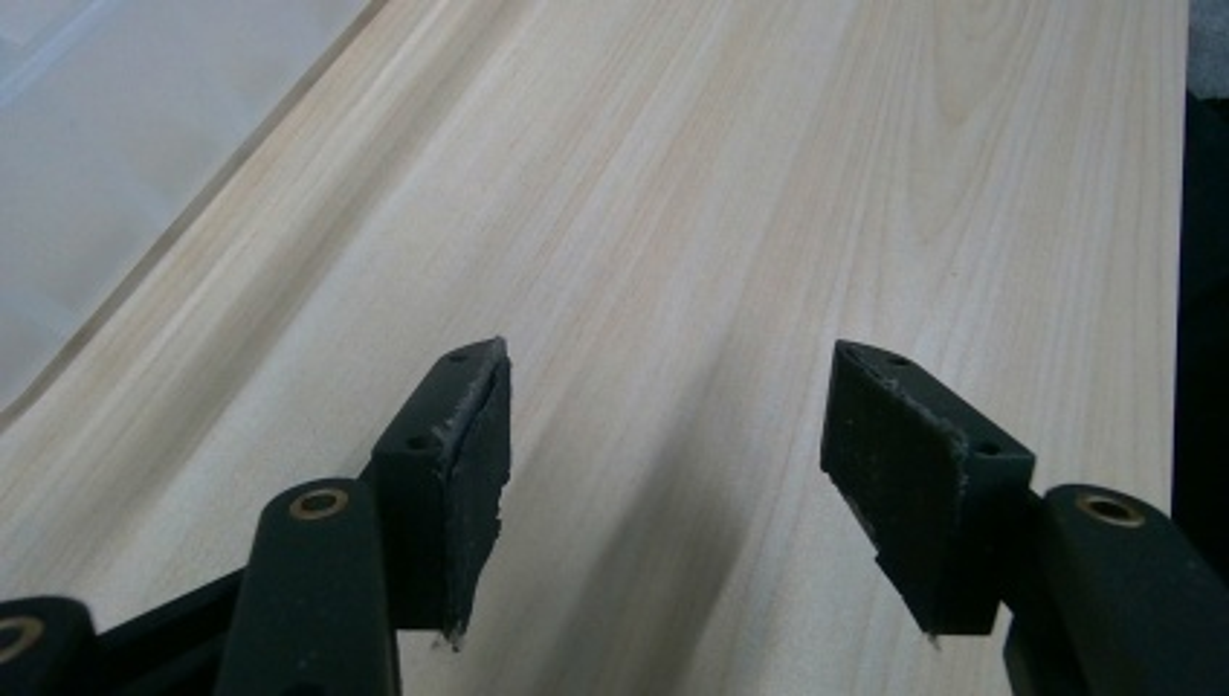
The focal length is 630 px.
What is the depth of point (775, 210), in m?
0.156
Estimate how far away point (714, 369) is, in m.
0.138
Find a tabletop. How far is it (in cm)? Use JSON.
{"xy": [697, 218], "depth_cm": 15.2}
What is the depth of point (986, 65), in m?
0.187
